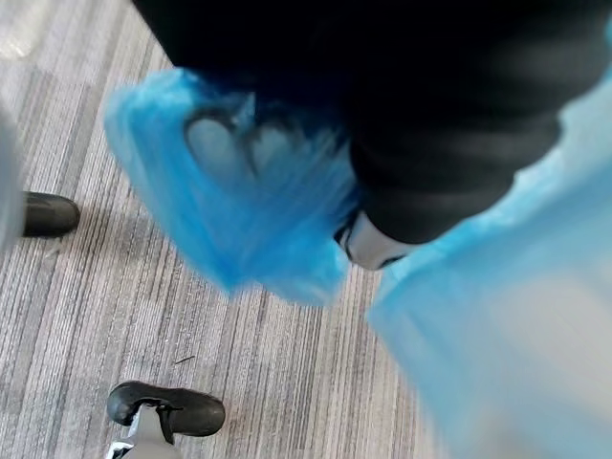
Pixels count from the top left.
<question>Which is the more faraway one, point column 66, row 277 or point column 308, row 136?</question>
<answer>Point column 66, row 277.</answer>
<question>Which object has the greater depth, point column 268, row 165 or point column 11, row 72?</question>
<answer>Point column 11, row 72.</answer>
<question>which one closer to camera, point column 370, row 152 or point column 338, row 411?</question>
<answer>Point column 370, row 152.</answer>
